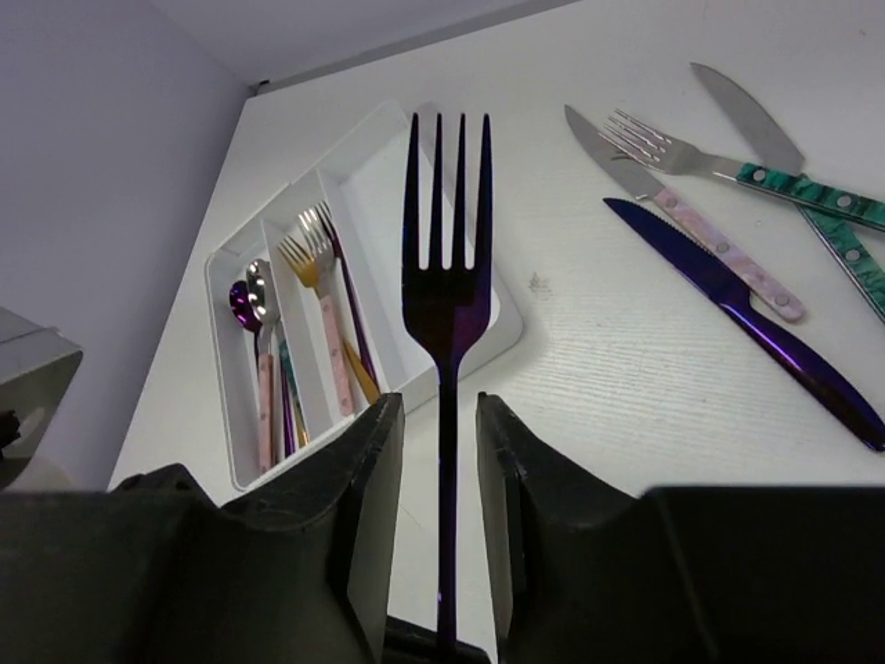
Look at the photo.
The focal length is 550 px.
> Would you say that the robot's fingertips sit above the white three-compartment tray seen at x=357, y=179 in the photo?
No.
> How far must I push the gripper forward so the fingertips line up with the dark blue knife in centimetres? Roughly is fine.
About 16 cm along the axis.
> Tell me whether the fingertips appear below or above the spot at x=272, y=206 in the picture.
In the picture, the fingertips are below the spot at x=272, y=206.
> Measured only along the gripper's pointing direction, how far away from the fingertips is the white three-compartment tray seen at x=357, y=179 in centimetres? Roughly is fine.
Still 38 cm.
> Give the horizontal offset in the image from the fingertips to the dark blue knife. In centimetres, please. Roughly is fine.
For the dark blue knife: 16 cm right.
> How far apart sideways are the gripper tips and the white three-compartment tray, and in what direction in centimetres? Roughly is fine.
About 8 cm left, I think.
